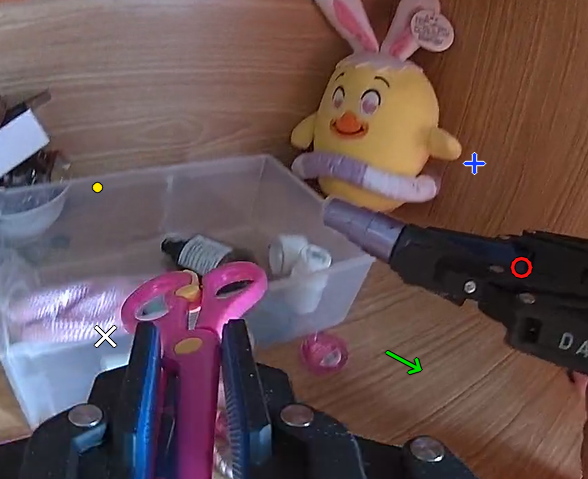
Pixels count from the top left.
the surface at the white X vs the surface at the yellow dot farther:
surface at the yellow dot
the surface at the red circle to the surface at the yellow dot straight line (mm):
299
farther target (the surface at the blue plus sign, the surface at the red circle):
surface at the blue plus sign
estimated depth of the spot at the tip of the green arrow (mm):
322
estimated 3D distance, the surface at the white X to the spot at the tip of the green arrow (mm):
243
